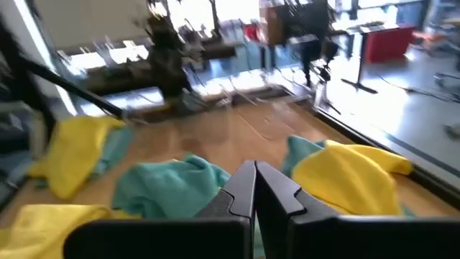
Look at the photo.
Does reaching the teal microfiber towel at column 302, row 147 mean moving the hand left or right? I'm going with right.
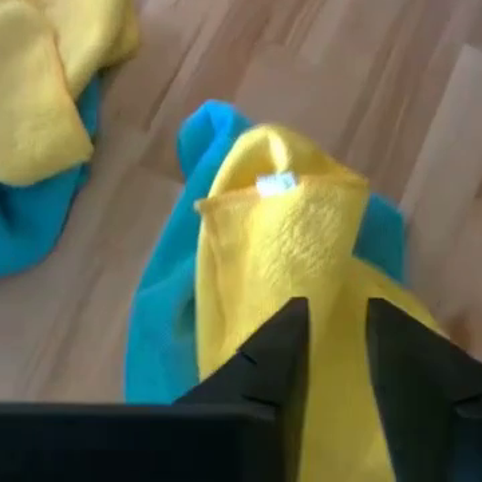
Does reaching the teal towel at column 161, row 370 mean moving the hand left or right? I'm going with left.
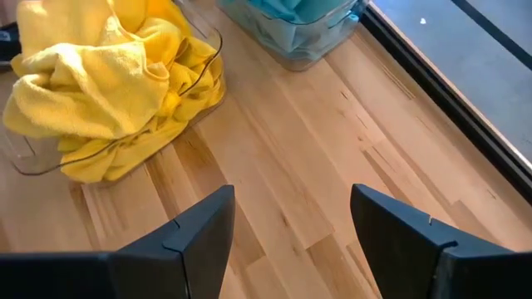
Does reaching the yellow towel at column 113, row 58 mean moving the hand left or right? I'm going with left.
